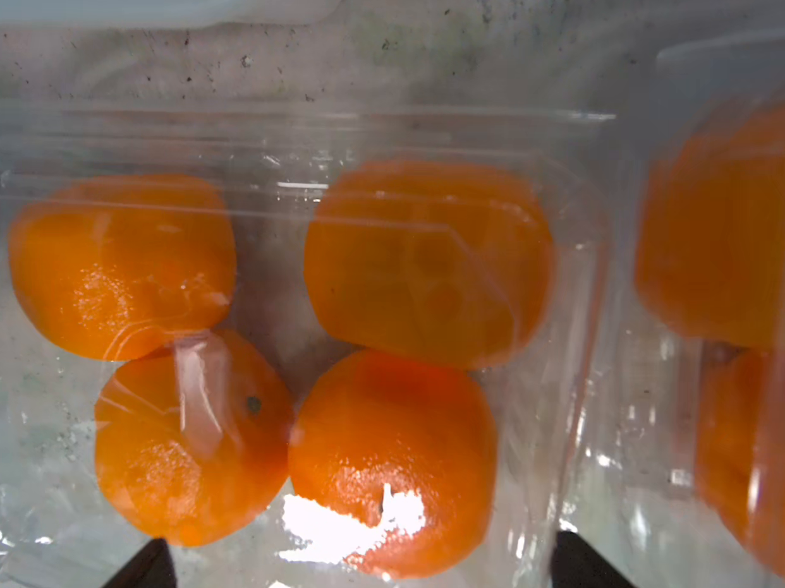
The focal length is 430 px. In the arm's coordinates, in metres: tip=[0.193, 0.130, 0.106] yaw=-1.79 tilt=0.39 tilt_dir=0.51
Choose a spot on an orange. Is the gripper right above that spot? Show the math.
Orange: at (124, 247)
Going straight down, the gripper lands at: (384, 462)
Error right in the image ≈ -0.083 m
Error up in the image ≈ 0.059 m
Image right, in the arm's axes = (cos(yaw), sin(yaw)) = (cos(-1.79), sin(-1.79)) = (-0.217, -0.976)
Image up, in the arm's axes = (-sin(yaw), cos(yaw)) = (0.976, -0.217)
Move = error right × image right + error up × image up = -0.083 × (-0.217, -0.976) + 0.059 × (0.976, -0.217) = (0.076, 0.068) m
New position = tip + move = (0.193, 0.130) + (0.076, 0.068) = (0.269, 0.198) m
Distance to move = √(0.076² + 0.068²) = 0.102 m
Lined up (within 0.02 m)? 0.102 ≥ 0.02, so no
